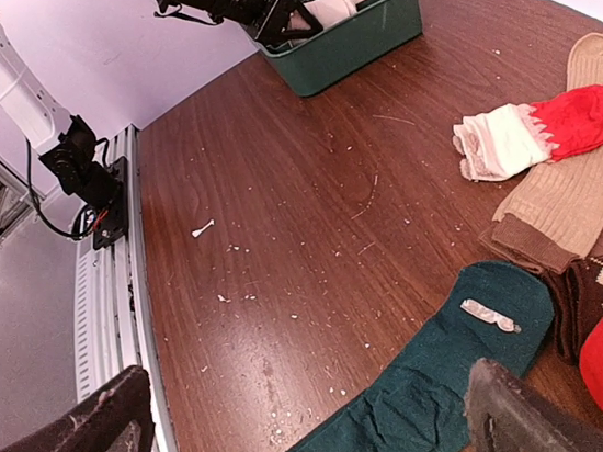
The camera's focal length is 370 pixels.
> To grab the dark teal sock at pixel (408, 416), do I steer left or right?
right
> Quick one: is the brown sock at pixel (565, 199) leftward of the tool tip?
no
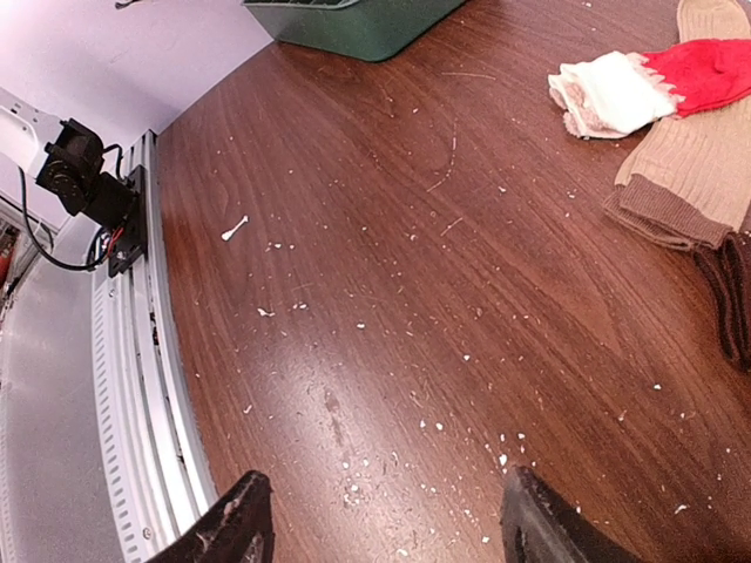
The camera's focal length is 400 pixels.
> To grab the brown ribbed sock at pixel (682, 194), do I steer left or right?
right
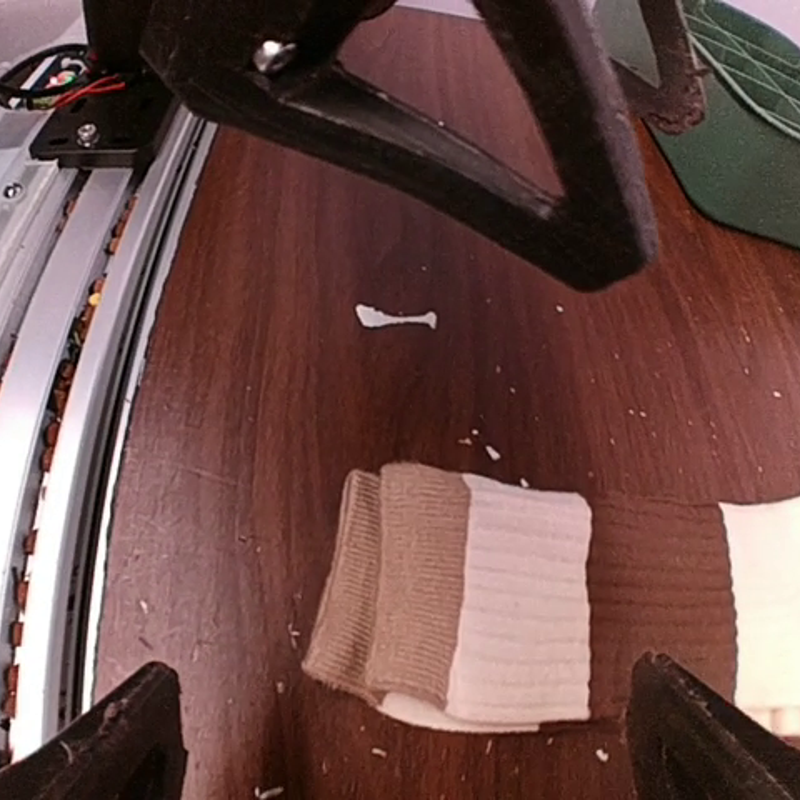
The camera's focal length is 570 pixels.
> To grab the dark green compartment tray at pixel (755, 167), do I steer left or right?
right
